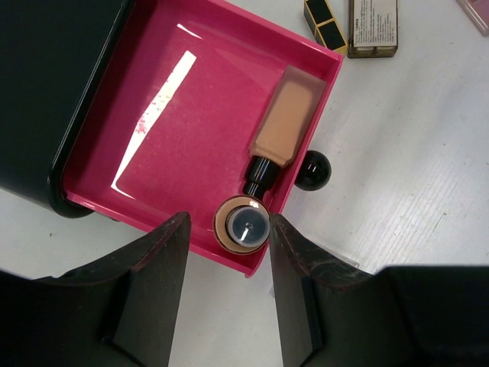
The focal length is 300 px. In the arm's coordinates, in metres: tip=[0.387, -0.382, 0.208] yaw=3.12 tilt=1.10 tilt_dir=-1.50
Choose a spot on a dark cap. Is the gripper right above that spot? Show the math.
Dark cap: pixel (241, 224)
Spot straight below the gripper: (237, 224)
Error right in the picture: about 0.003 m
Error up in the picture: about 0.000 m
Picture right, in the arm's axes = (cos(yaw), sin(yaw)) = (cos(3.12), sin(3.12)) = (-1.000, 0.022)
Picture up, in the arm's axes = (-sin(yaw), cos(yaw)) = (-0.022, -1.000)
Move = error right * picture right + error up * picture up = 0.003 * (-1.000, 0.022) + 0.000 * (-0.022, -1.000) = (-0.003, 0.000) m
New position = tip + move = (0.387, -0.382) + (-0.003, 0.000) = (0.384, -0.382) m
Length of the move = sqrt((-0.003)^2 + 0.000^2) = 0.003 m
Lined up (within 0.02 m)? 0.003 < 0.02, so yes
